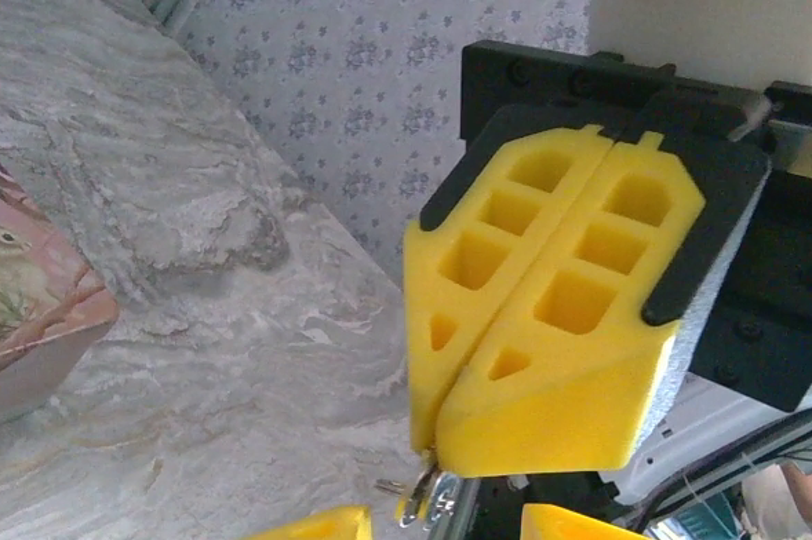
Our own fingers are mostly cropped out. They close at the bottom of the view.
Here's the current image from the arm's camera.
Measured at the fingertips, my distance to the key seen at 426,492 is 1.0 centimetres.
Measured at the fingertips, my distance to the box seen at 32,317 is 24.1 centimetres.
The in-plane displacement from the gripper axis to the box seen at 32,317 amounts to 18.7 centimetres left and 2.7 centimetres down.
